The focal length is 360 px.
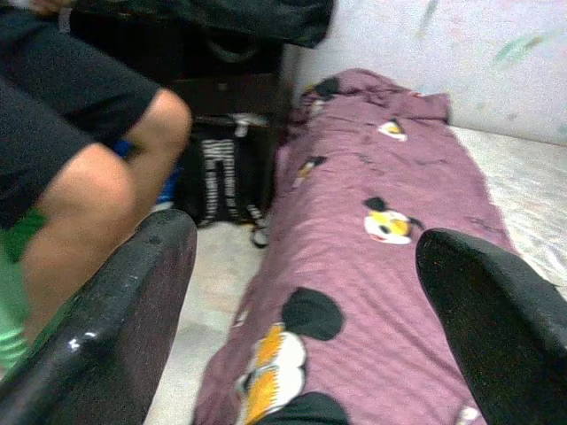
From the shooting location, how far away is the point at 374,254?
625 mm

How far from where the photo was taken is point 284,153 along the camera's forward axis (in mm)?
1202

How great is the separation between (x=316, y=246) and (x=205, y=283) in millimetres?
549

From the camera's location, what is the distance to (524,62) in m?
1.188

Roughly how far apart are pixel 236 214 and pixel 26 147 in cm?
79.5

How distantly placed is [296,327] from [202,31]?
2.651 feet

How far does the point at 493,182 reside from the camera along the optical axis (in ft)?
3.170

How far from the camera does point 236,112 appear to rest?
3.453 ft

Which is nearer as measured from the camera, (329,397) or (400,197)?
(329,397)

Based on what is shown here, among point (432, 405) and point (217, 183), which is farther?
point (217, 183)

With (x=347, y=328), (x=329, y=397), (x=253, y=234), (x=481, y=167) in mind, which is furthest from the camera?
(x=253, y=234)

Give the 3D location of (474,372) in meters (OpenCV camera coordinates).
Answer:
(0.040, 0.034, 0.076)

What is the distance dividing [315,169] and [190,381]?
58.4cm

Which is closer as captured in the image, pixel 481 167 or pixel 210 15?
pixel 210 15

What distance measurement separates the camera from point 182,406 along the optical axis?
0.794 meters

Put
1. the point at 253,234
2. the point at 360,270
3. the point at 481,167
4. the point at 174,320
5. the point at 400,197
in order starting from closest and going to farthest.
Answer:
the point at 174,320
the point at 360,270
the point at 400,197
the point at 481,167
the point at 253,234

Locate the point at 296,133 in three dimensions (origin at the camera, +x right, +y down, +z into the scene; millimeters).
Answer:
(31, -280, 1275)

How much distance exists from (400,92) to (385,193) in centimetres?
60.6

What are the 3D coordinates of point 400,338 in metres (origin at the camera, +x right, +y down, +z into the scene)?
(0.154, 0.173, 0.487)

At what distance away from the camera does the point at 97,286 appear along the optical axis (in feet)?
0.203

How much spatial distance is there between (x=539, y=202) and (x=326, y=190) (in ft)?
1.893

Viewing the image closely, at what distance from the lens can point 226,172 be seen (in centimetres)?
115.7

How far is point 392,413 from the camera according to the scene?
1.303 ft
